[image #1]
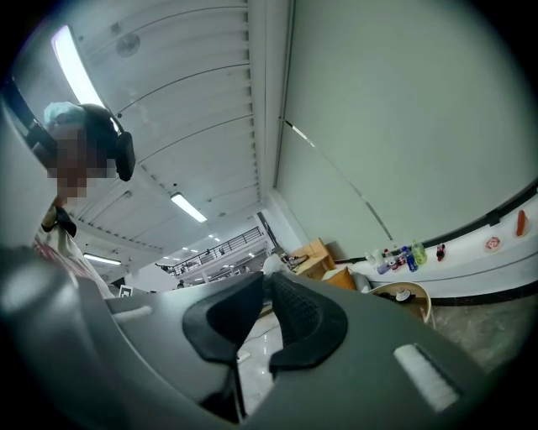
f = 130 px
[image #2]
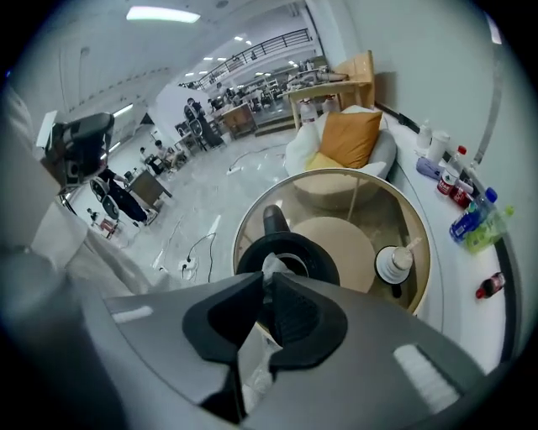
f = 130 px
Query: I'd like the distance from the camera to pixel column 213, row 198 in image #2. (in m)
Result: 1.55 m
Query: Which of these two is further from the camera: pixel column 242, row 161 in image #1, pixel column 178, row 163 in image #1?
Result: pixel column 242, row 161 in image #1
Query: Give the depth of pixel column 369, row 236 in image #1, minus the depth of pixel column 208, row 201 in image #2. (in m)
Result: -0.41 m
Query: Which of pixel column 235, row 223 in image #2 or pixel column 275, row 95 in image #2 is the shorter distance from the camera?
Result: pixel column 235, row 223 in image #2
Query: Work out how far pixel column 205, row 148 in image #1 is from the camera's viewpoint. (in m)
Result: 1.78 m
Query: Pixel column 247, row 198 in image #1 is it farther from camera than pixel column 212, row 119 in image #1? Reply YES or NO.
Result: YES
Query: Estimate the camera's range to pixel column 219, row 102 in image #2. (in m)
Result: 3.57 m
